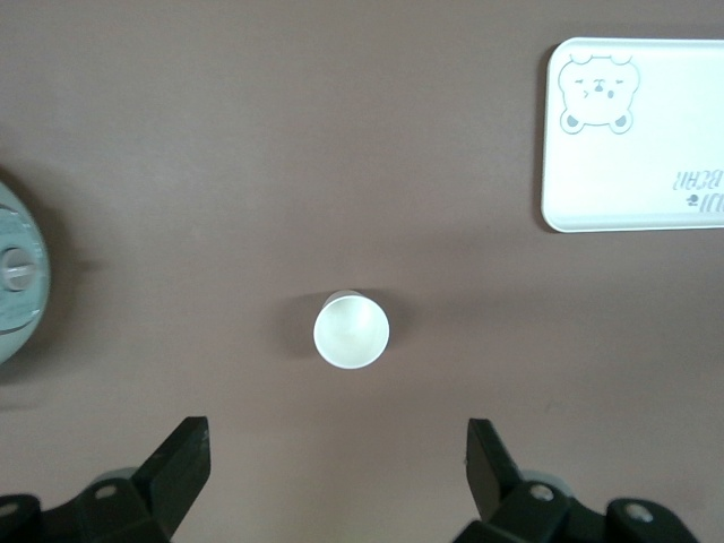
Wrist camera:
Depth to the point at (414, 364), please. [centimeters] -> Close to 55.0 centimeters.
What depth would a depth sensor at the camera report for the point at (109, 258), in centimeters? -> Maybe 48.9 centimeters.
What is the distance between the point at (286, 293) and the point at (414, 364), measured point to point, in centimeters? -> That's roughly 18.2 centimeters.
